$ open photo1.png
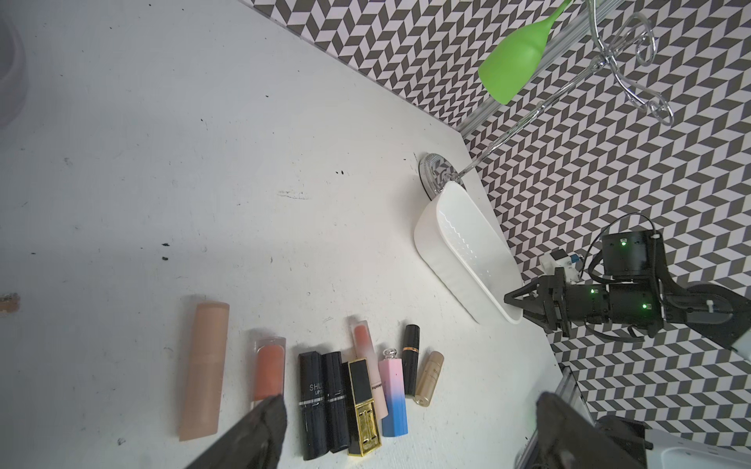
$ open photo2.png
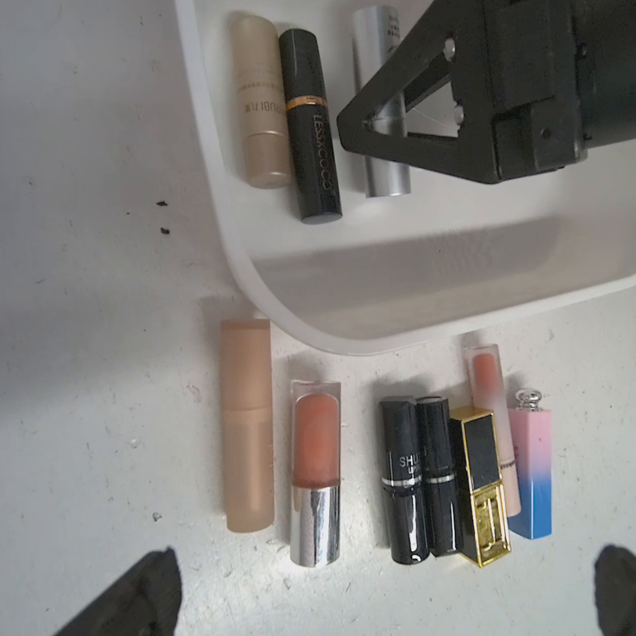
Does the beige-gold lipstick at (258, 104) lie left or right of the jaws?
Left.
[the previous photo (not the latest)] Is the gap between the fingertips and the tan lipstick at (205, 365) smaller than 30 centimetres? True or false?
True.
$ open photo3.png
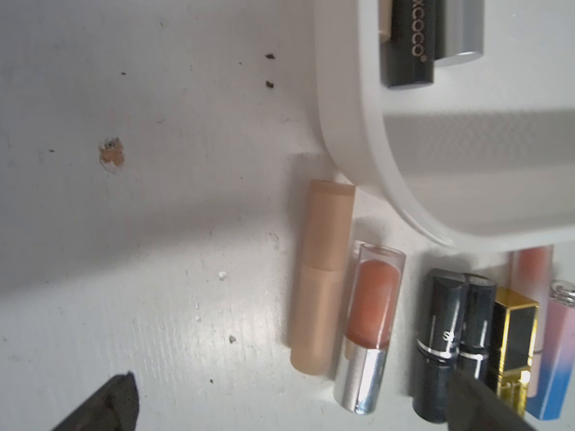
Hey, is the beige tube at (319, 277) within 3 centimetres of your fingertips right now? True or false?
False.
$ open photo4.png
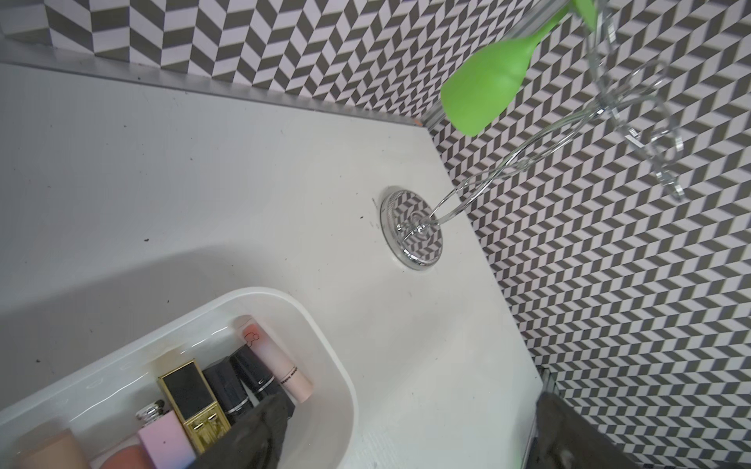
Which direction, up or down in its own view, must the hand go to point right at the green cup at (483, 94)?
Up.
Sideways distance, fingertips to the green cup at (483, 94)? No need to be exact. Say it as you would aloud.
Eleven centimetres to the right.
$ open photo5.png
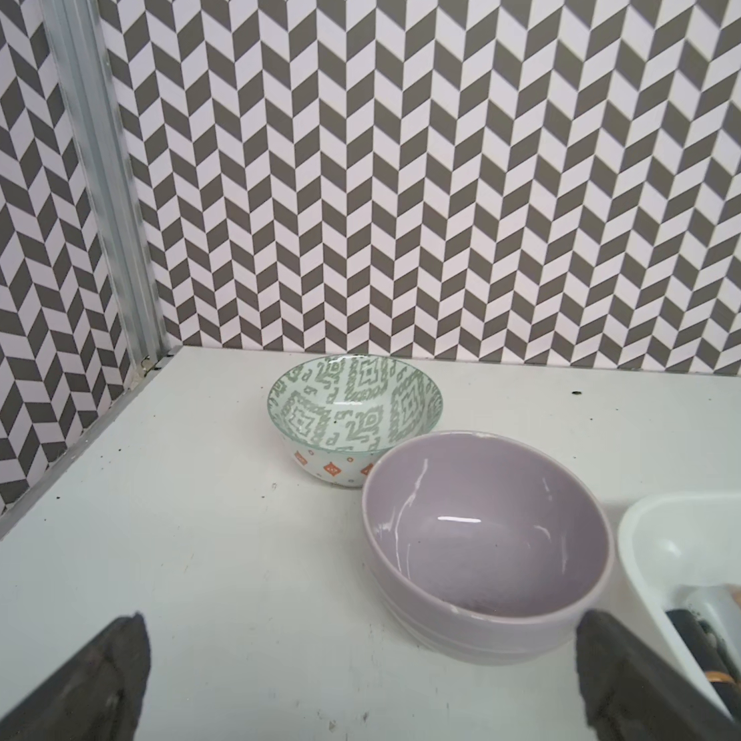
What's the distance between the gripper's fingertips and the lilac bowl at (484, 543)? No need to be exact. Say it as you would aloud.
Twenty centimetres.
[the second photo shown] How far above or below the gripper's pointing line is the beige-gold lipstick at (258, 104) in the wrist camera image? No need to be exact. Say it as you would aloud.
Eight centimetres up.
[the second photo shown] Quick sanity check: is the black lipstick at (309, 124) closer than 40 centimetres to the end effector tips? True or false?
True.
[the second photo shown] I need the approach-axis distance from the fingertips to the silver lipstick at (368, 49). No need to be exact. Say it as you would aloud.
Nineteen centimetres.
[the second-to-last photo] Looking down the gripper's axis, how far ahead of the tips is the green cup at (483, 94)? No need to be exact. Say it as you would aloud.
Thirty-two centimetres.
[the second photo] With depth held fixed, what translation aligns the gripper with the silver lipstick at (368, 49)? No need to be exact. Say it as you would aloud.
Zero centimetres to the right, then ten centimetres up.
